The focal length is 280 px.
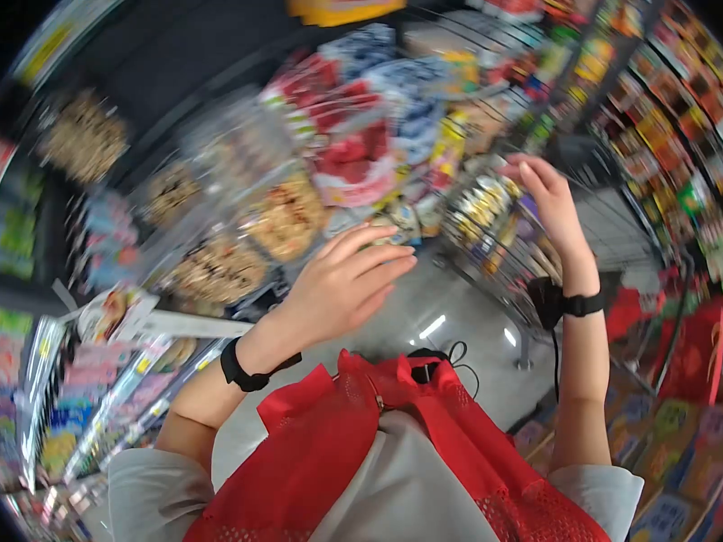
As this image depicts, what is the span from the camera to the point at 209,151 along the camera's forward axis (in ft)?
1.483

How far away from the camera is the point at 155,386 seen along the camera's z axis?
1.735 ft

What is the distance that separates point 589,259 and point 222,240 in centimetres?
52.0

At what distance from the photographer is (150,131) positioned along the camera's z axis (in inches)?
15.35

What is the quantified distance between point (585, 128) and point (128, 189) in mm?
2658

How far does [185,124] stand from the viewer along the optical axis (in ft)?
1.357

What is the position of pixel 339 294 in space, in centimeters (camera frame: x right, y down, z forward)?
(-1.8, 2.0, 23.6)

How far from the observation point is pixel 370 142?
1.470ft

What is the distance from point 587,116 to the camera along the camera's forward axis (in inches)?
52.57

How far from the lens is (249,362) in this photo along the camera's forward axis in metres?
0.255

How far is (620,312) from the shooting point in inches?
23.32

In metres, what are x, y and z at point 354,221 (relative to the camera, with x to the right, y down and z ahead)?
(-0.016, -0.119, 0.666)

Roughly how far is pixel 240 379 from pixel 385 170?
1.563ft

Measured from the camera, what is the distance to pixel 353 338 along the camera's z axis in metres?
1.327

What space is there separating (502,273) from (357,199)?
22.82 inches

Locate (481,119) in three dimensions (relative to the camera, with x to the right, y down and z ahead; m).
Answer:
(0.386, -0.509, 0.757)

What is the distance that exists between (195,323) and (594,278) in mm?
618

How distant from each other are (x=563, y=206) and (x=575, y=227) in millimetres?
28
